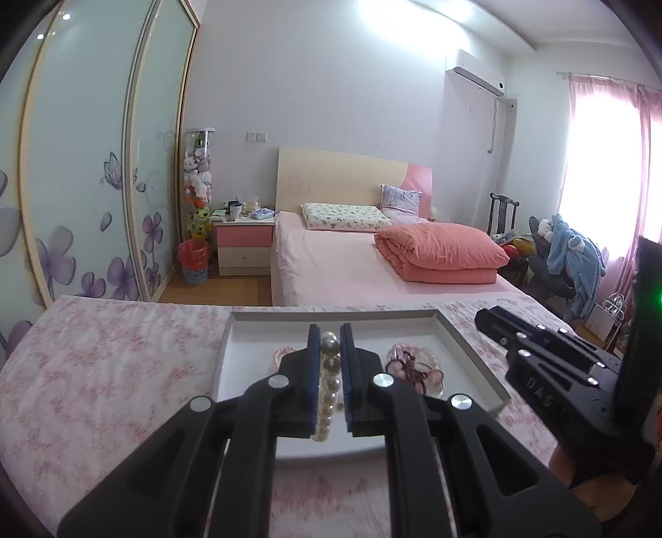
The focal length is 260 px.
> What's the camera's distance to the point at (x=514, y=135) (cm)? Answer in a sentence.
Its depth is about 217 cm.
> The point at (x=547, y=265) and the point at (x=263, y=97): distance (cm)? Tell me briefly.
Estimated: 268 cm.
> Quick one: depth of the point at (x=317, y=233) (cm)? Answer in a sentence.
The depth is 173 cm.
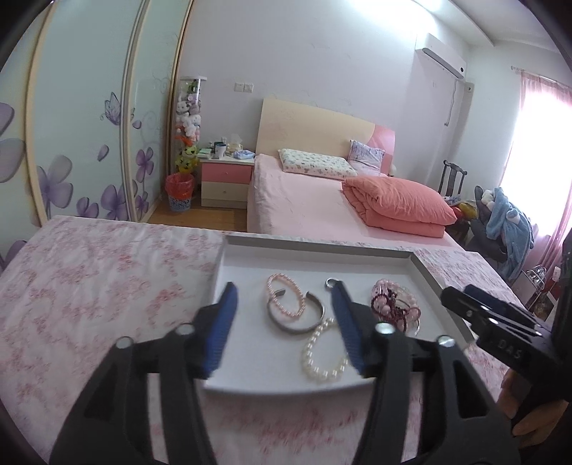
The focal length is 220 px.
> What's the camera's distance to the point at (x=153, y=384) (cm)? Answer in a sentence.
Its depth is about 13 cm.
> The point at (x=353, y=307) and the point at (x=418, y=270): distance (cm)? Tell me briefly.
Estimated: 31 cm.
> Quick one: depth of the point at (x=393, y=192) (cm)? Answer in a sentence.
The depth is 115 cm.
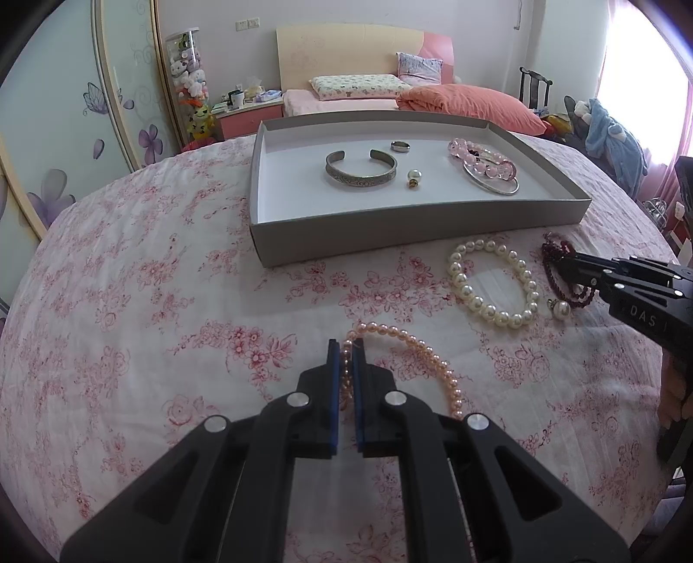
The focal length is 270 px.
> What's the camera's distance to the point at (x=270, y=389) (cm)? Answer in a sentence.
Its depth is about 12 cm.
> The point at (x=402, y=273) and the point at (x=484, y=252): distance (cm)? Tell me briefly.
Estimated: 7 cm.
> Quick one: depth of the point at (x=437, y=65) (cm)? Answer in a sentence.
The depth is 157 cm.
